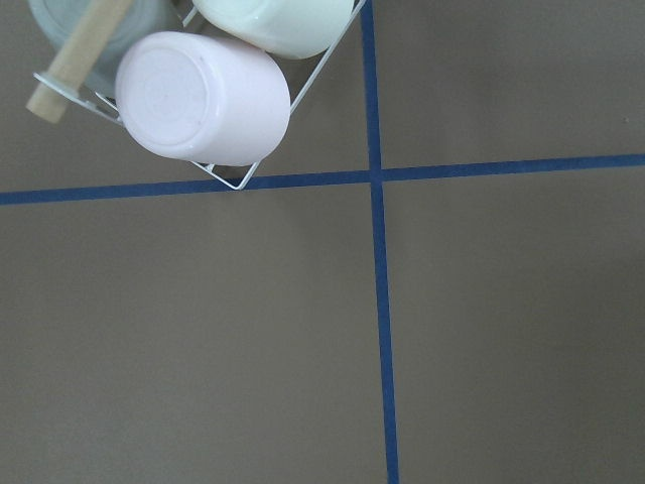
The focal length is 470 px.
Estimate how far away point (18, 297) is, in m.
0.38
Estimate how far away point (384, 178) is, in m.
0.38
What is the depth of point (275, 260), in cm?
38.6
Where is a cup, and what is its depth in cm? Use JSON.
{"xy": [203, 100], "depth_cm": 21.9}
